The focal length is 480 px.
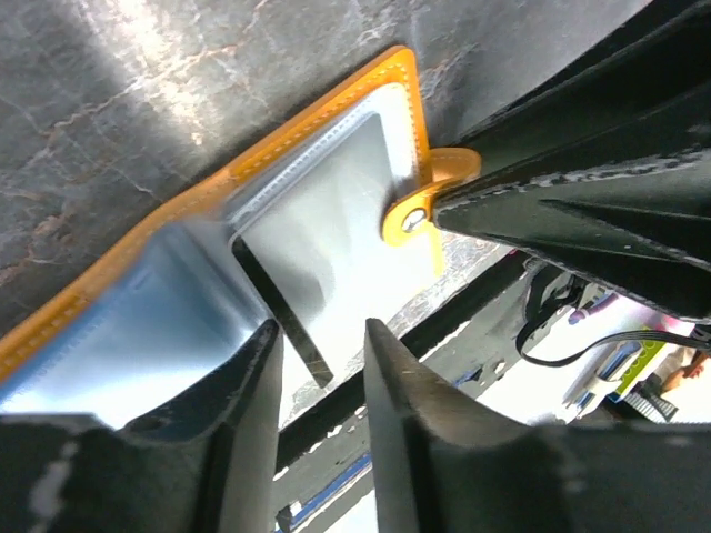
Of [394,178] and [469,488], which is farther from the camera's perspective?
[394,178]

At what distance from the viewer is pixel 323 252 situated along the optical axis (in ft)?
0.47

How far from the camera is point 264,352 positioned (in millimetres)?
111

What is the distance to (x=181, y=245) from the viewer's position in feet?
0.37

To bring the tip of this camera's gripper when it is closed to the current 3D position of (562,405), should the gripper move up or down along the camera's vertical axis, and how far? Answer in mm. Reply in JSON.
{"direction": "down", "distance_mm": 154}

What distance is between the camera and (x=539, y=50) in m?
0.17

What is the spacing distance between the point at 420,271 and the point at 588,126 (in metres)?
0.08

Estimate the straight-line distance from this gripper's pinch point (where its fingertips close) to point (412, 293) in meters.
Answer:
0.06

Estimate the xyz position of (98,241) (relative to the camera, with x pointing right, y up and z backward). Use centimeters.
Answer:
(-5.8, 0.6, -10.5)

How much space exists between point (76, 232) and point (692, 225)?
14.5 cm

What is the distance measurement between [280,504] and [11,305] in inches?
7.72

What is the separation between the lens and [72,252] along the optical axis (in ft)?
0.34

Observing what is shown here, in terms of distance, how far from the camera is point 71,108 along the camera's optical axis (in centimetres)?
8.6

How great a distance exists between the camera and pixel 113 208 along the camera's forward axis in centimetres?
10.2

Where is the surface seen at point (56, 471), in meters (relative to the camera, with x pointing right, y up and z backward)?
(-0.019, -0.013, -0.030)

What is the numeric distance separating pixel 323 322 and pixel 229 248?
52 millimetres

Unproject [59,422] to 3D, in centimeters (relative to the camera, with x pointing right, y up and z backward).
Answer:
(-2.1, -1.1, -3.2)

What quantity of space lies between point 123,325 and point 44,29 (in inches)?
2.56

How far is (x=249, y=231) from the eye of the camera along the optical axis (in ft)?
0.40

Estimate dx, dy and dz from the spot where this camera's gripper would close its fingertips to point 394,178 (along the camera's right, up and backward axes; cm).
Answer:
(2.2, 4.5, 0.4)

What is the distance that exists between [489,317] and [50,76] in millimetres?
246

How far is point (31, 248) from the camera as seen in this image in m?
0.10

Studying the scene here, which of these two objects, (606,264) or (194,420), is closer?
(194,420)

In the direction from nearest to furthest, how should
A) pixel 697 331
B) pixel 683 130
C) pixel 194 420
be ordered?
1. pixel 194 420
2. pixel 683 130
3. pixel 697 331

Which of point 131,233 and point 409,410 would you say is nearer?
point 409,410

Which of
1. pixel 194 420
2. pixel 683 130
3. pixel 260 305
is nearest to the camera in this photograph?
pixel 194 420

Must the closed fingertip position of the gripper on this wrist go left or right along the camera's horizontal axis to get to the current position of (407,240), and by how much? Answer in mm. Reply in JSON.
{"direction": "right", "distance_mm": 27}
